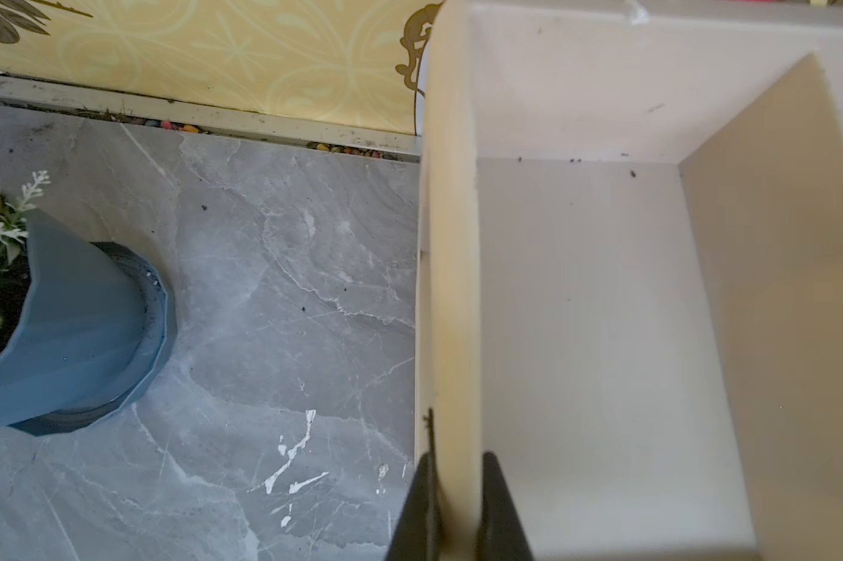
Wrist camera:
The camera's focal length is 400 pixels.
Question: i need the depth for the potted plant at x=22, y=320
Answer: 20.0 centimetres, roughly.

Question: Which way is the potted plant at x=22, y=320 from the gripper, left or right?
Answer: I'd say left.

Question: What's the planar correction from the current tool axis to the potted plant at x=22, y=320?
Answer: Move 21.2 centimetres left and 3.3 centimetres down.

